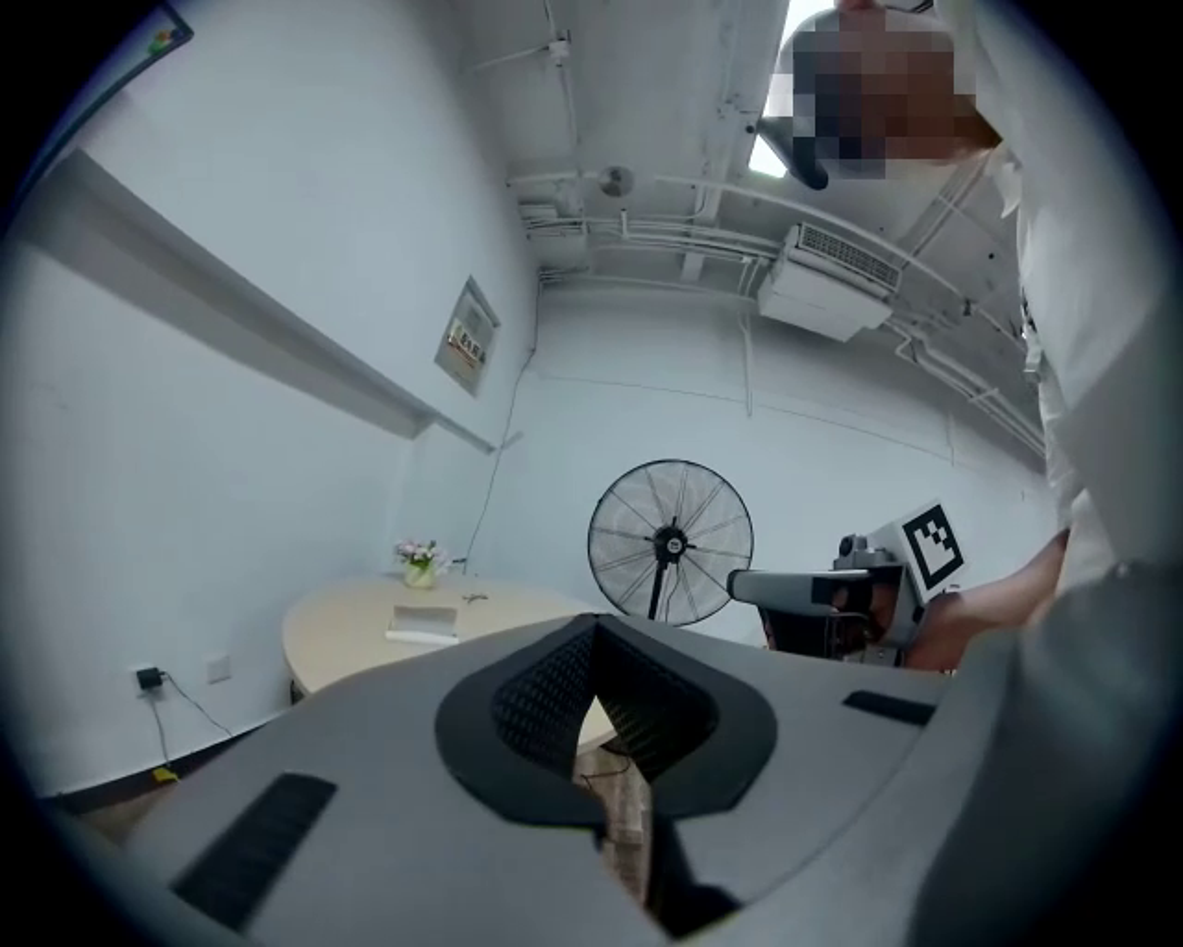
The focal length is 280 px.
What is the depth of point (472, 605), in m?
0.85
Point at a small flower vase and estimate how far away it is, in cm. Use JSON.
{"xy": [420, 578], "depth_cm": 85.5}
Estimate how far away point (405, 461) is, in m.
1.27
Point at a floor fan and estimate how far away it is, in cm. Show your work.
Location: (671, 528)
Opposite edges: (590, 522), (749, 558)
Size in pixels = sqrt((749 - 590)^2 + (558 - 522)^2) = 163 px
True size ≈ 76.8 cm
Distance from the camera = focal length * true size / size in pixels = 280 * 76.8 / 163 = 131.9 cm
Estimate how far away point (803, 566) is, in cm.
174.9
